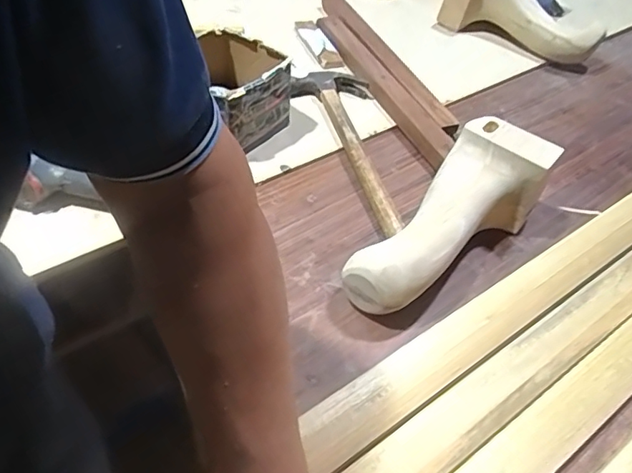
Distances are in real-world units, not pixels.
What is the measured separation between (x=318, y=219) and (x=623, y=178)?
46.5cm

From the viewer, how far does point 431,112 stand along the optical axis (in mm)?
803

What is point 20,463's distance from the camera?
1.391 feet

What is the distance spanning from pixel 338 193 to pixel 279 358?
420mm

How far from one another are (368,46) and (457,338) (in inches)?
23.17

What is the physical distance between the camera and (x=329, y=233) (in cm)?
66.8

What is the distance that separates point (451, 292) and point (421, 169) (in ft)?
0.748

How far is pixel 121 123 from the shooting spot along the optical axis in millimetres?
254

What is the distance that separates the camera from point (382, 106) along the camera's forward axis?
2.780ft

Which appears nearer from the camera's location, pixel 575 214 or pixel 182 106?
pixel 182 106

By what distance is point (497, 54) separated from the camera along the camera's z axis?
3.551 ft

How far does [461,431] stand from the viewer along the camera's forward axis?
1.553ft

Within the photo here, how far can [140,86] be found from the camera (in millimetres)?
254

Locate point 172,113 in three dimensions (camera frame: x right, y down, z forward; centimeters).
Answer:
(-7.3, -6.2, 26.9)

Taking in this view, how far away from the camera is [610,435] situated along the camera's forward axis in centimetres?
51.5

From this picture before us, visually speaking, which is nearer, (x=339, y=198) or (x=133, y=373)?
(x=339, y=198)

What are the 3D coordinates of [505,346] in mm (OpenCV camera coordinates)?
(189, 109, 528)

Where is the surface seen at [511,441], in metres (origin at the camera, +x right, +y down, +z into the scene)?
(0.173, 0.182, 0.470)

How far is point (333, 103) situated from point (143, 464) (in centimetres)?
83.6

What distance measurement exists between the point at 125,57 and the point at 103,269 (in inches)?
30.67

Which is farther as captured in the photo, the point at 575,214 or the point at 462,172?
the point at 575,214

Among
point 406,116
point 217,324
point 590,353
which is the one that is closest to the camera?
point 217,324

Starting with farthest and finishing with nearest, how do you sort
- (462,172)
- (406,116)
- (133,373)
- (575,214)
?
(133,373), (406,116), (575,214), (462,172)
